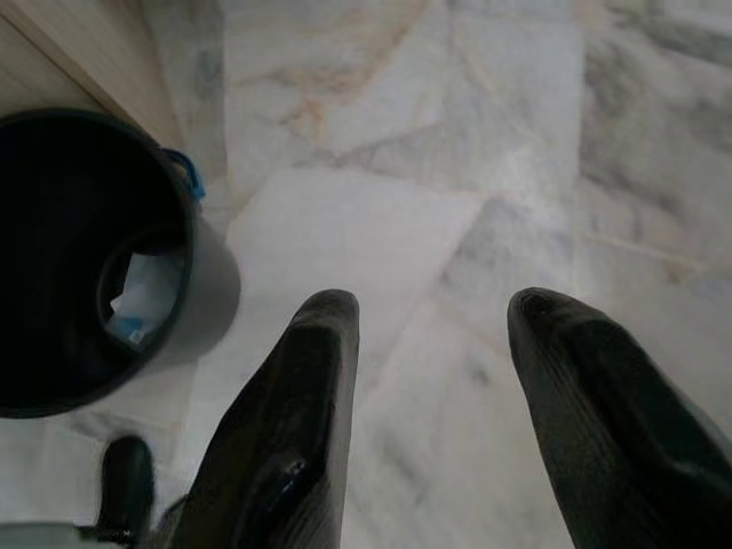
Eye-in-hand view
camera range to the surface at (201, 117) (cm) = 73.7
camera depth of the surface at (80, 421) (cm) = 65.7
d(the surface at (201, 117), the surface at (595, 396)) (cm) = 78.0
the surface at (595, 396) depth estimate (cm) = 6.2
